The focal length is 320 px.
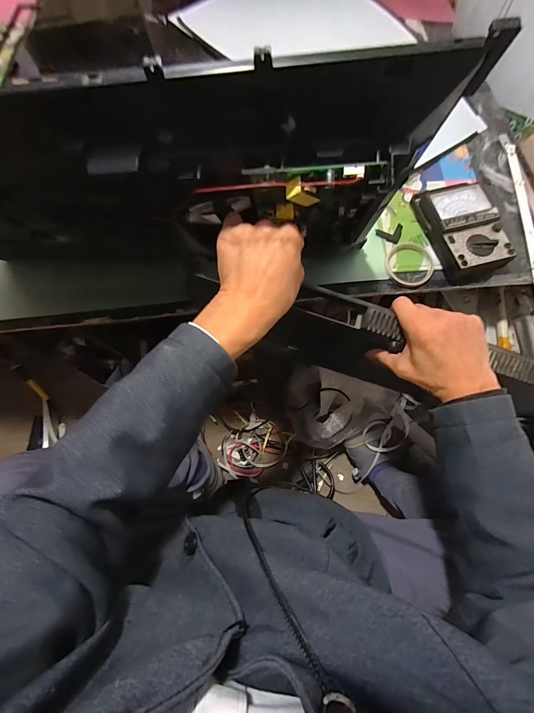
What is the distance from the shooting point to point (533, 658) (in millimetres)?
220

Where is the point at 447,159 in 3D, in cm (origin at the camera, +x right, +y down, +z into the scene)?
(38.1, -41.6, 67.0)

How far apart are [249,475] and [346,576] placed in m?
0.461

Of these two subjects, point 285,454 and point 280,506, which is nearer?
point 280,506

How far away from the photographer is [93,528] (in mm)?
250

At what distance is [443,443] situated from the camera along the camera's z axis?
0.361 meters

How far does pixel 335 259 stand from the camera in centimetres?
61.3

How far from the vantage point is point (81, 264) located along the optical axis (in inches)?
23.23

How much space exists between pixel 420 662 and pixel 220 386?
0.234 meters

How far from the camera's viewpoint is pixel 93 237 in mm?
462

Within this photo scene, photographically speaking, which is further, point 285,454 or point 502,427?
point 285,454

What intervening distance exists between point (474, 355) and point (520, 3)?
932 millimetres

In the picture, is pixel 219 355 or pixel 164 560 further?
pixel 164 560

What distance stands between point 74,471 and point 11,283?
0.589 meters

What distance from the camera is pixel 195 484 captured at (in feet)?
2.157

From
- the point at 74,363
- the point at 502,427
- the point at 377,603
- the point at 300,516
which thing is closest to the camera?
the point at 377,603

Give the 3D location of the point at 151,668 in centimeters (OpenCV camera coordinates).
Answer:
(-6.4, 17.1, 17.4)

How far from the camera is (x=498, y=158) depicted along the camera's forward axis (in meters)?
0.669

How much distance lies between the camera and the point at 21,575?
20.4cm

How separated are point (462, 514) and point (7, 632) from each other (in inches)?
15.28

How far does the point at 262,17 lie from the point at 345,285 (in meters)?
0.643

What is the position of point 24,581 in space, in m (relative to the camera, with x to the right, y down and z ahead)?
(-0.153, 0.142, 0.200)

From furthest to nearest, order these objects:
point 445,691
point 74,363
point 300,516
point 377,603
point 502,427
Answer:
point 74,363 → point 300,516 → point 502,427 → point 377,603 → point 445,691
